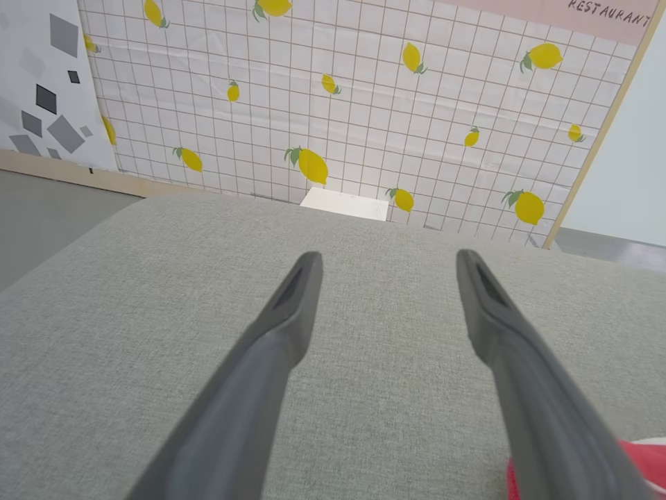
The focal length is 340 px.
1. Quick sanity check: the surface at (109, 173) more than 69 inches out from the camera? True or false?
False
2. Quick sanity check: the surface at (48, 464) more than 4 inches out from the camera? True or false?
True
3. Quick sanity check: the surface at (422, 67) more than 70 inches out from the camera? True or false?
False
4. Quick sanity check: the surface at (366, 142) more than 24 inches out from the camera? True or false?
True
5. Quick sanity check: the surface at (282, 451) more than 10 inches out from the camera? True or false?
False
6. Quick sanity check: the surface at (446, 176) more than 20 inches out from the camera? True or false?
True
